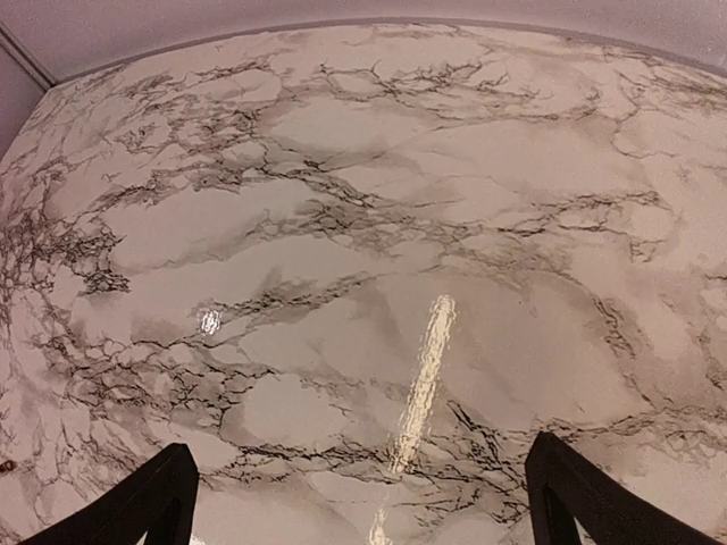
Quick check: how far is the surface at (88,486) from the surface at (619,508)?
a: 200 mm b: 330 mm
b
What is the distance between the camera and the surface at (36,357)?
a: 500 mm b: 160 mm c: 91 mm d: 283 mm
d
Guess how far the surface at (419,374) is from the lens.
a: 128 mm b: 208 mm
b
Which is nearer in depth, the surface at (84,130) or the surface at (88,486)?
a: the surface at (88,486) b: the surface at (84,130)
a
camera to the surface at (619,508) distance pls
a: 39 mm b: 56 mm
b
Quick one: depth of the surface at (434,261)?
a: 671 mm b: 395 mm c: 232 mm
c
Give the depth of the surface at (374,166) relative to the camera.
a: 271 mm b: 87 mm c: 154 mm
a
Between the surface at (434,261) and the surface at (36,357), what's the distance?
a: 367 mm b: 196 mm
a
